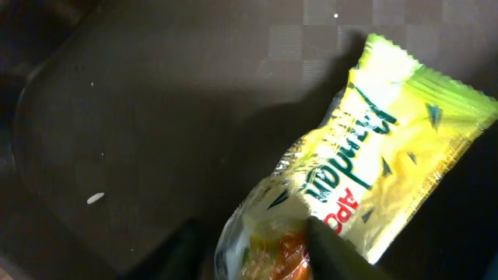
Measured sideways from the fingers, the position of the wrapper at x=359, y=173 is 3cm right.
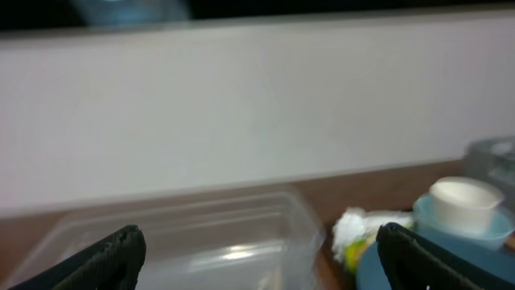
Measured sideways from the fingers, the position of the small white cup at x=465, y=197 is 31cm right.
